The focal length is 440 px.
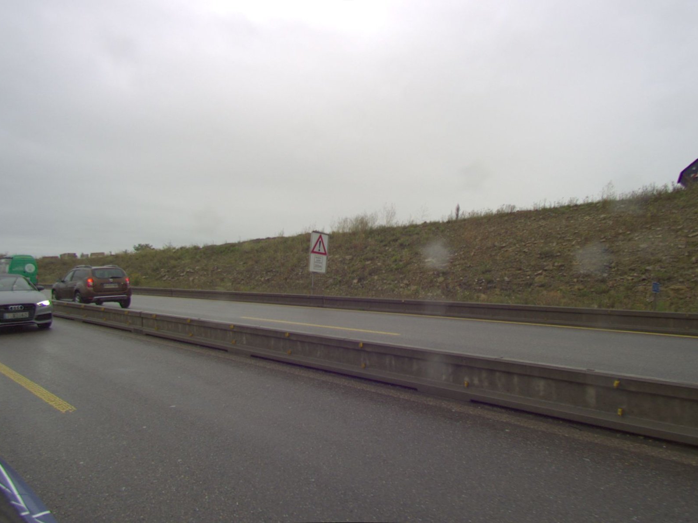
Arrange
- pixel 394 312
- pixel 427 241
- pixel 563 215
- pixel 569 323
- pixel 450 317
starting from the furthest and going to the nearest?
pixel 427 241 → pixel 563 215 → pixel 394 312 → pixel 450 317 → pixel 569 323

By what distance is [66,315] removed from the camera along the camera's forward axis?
1371 centimetres

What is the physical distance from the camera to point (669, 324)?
9788 millimetres

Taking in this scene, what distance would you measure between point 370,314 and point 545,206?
638 inches

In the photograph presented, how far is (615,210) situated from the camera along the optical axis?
73.1 feet

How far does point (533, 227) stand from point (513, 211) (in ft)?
8.94

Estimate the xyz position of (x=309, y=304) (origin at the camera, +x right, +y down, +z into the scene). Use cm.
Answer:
(-156, 167, 1738)

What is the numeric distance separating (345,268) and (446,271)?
7.23m

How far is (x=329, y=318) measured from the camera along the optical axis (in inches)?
520

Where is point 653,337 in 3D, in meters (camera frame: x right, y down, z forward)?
(6.91, 1.69, 9.87)

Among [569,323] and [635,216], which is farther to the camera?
[635,216]

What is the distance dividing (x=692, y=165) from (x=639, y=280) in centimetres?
1050

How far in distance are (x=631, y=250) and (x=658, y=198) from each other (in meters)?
5.52

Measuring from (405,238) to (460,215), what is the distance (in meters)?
4.19

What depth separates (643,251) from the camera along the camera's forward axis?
17.9 metres

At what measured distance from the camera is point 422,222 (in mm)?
30976

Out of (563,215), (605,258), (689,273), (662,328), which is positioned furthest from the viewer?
(563,215)

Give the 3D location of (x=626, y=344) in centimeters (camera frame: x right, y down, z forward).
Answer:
(657, 190, 1027)

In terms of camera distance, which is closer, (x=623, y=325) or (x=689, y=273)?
(x=623, y=325)

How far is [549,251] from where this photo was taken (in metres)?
20.4

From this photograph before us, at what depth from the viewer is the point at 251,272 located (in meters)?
33.3

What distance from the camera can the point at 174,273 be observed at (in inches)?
1605
